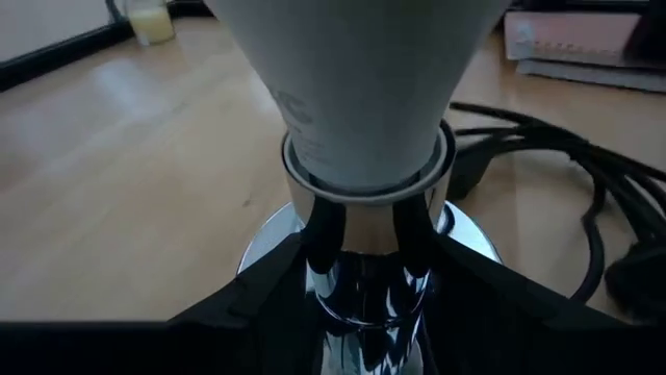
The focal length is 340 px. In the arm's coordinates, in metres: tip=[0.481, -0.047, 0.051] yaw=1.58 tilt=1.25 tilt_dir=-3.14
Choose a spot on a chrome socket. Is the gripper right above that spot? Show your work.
Chrome socket: at (363, 273)
Where the gripper would land: (361, 321)
Offset right in the picture ≈ -0.003 m
Offset up in the picture ≈ -0.016 m (as if seen from straight overhead; perspective puts the point's pixel above the landing spot)
Picture right, in the arm's axes = (cos(yaw), sin(yaw)) = (cos(1.58), sin(1.58)) = (-0.009, 1.000)
Picture up, in the arm's axes = (-sin(yaw), cos(yaw)) = (-1.000, -0.009)
Move = offset right × picture right + offset up × picture up = -0.003 × (-0.009, 1.000) + (-0.016) × (-1.000, -0.009) = (0.016, -0.003) m
Goal = tip + move = (0.481, -0.047) + (0.016, -0.003) = (0.497, -0.050) m
Length of the move = √(0.016² + (-0.003)²) = 0.016 m
Lined up (within 0.02 m)? 0.016 < 0.02, so yes
